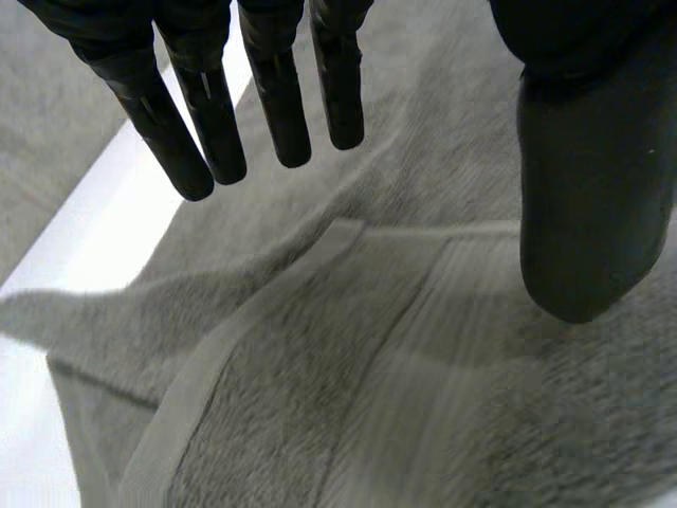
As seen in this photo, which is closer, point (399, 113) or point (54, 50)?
point (399, 113)

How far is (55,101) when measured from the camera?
0.57 meters

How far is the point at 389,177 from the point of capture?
203 millimetres

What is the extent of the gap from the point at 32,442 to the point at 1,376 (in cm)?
11.9

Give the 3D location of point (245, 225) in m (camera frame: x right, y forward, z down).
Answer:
(-0.057, 0.251, -0.019)

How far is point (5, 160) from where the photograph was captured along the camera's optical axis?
51.9 cm

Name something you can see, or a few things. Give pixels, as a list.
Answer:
- towel [423,402]

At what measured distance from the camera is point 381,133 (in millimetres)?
230

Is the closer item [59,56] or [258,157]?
[258,157]

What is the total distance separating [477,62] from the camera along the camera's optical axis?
0.22 m

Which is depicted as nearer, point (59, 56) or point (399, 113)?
point (399, 113)

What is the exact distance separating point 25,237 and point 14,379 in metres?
0.24

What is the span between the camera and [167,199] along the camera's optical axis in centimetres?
41.5

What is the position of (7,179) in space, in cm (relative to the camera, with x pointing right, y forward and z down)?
(-41.9, 52.0, -9.9)

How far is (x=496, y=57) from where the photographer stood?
0.711 feet

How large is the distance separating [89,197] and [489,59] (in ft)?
1.67

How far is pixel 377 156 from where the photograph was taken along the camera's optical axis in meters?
0.22

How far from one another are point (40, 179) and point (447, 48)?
1.820ft
